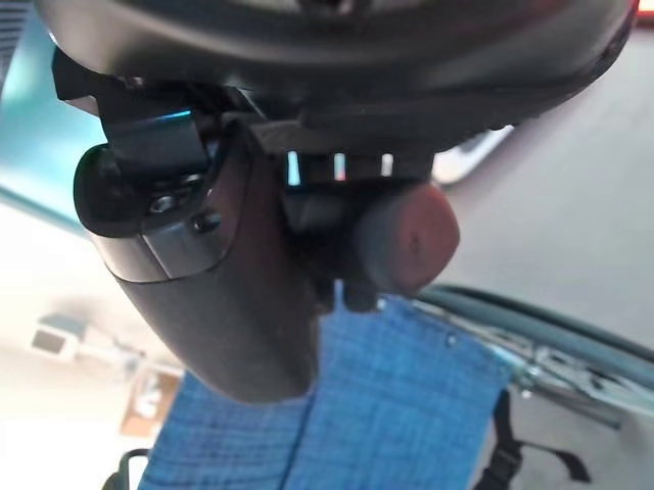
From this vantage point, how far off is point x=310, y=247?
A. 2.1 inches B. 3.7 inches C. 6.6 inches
B
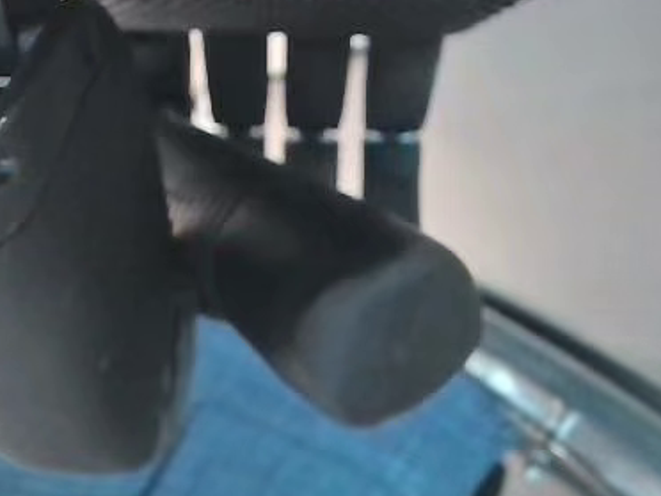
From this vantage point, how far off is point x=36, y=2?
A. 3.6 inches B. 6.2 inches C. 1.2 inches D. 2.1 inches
D
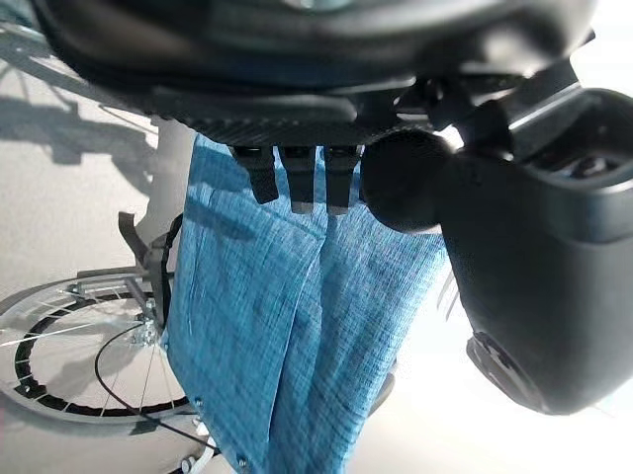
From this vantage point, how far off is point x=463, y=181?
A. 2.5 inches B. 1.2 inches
A
